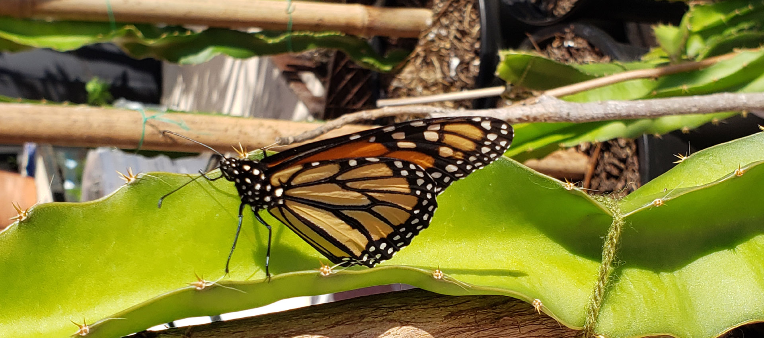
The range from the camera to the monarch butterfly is 139 millimeters.
